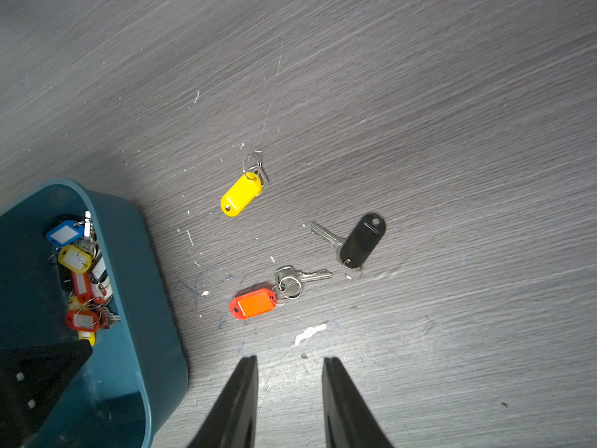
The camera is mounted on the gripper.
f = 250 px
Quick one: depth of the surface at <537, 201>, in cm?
18.7
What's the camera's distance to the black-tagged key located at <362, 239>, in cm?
21.7
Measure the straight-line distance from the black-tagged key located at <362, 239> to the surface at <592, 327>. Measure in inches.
6.6
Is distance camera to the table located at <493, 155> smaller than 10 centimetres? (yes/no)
no
